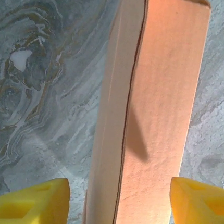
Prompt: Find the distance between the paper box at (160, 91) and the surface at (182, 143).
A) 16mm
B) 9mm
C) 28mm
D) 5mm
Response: C) 28mm

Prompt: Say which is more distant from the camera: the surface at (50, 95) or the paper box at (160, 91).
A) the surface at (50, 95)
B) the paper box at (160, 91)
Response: A) the surface at (50, 95)

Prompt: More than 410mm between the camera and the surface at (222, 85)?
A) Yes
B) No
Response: B) No

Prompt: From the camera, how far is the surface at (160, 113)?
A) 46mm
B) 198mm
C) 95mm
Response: C) 95mm

